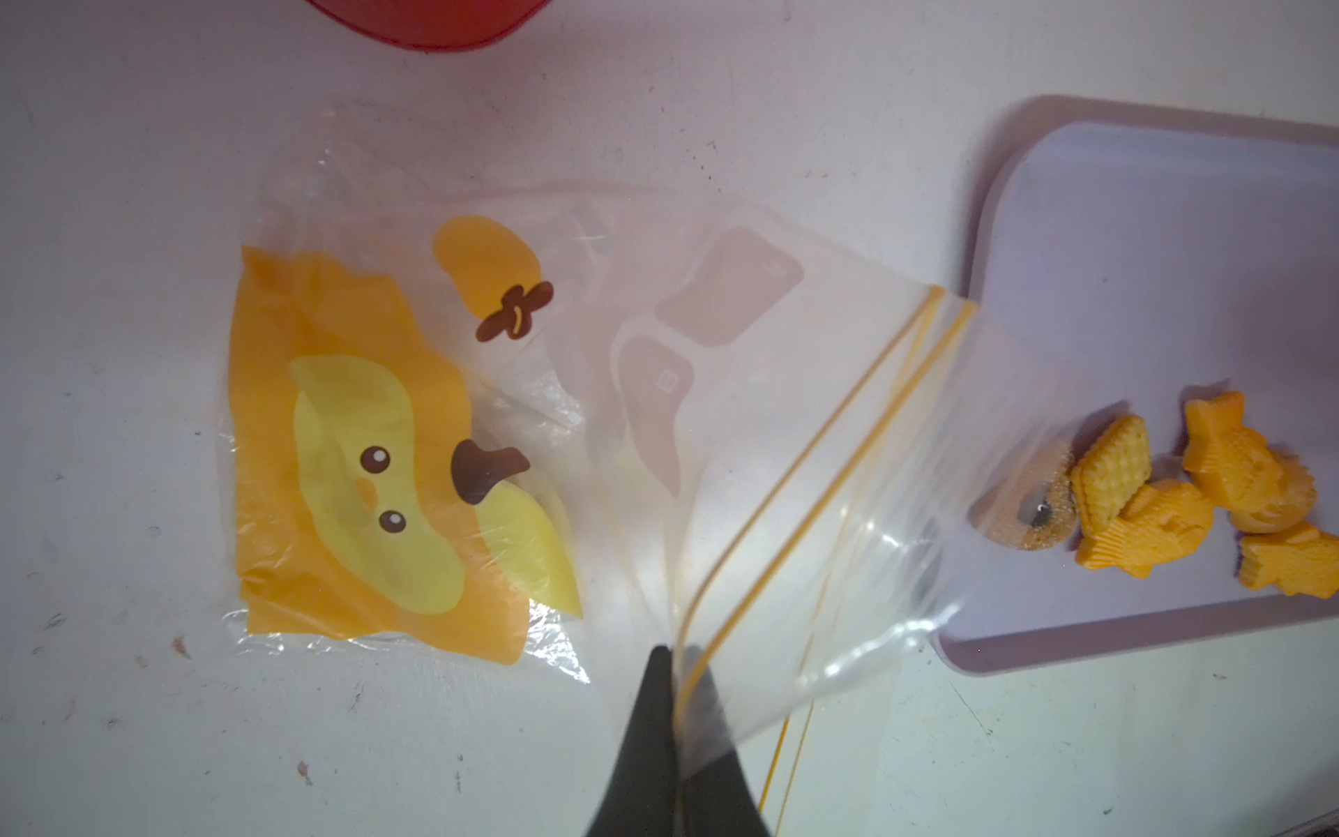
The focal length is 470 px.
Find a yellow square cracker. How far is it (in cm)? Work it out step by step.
Location: (1113, 469)
Edge pixels: (1078, 511), (1146, 431)
Span in the image = √((1146 - 1078)² + (511 - 431)²) = 105 px
Actual span ≈ 4.7 cm
Depth = focal length · actual span / span in the image = 470 · 4.7 / 105 = 21.0 cm
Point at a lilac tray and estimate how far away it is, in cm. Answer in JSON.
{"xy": [1160, 242], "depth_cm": 20.5}
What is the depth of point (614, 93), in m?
0.151
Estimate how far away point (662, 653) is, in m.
0.090
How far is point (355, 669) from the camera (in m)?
0.175
